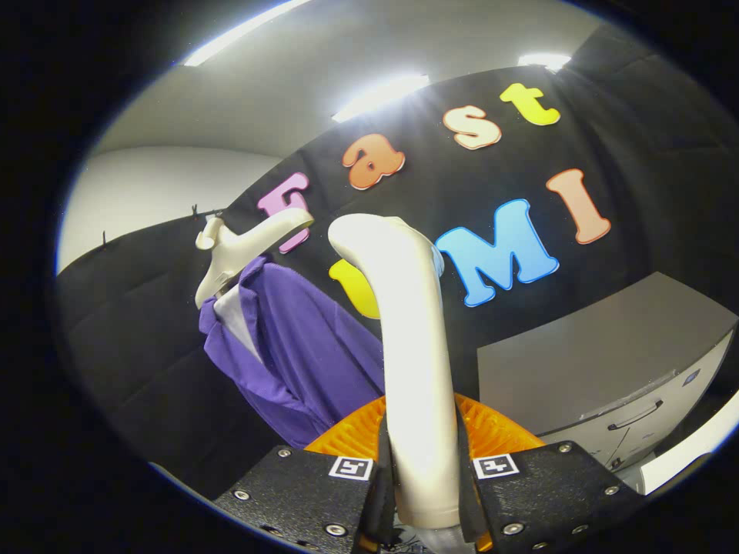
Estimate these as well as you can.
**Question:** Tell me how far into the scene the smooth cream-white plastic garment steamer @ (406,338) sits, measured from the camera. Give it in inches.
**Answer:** 4.4

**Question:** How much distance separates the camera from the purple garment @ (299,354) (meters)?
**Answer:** 0.361

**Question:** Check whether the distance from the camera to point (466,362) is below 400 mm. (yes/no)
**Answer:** no

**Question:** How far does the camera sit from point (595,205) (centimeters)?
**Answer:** 57.0

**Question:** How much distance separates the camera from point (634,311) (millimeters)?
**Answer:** 286

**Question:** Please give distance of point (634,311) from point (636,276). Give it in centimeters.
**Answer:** 52.1

